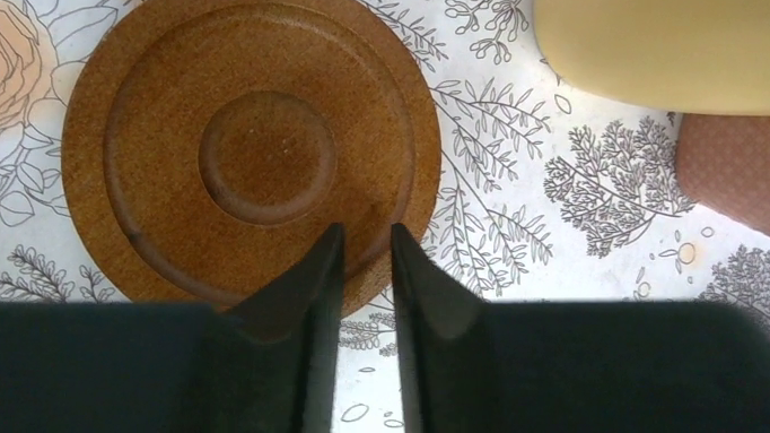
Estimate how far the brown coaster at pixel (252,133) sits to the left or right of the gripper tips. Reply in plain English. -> About 35mm left, I think.
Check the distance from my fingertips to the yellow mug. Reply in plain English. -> That's about 101mm.
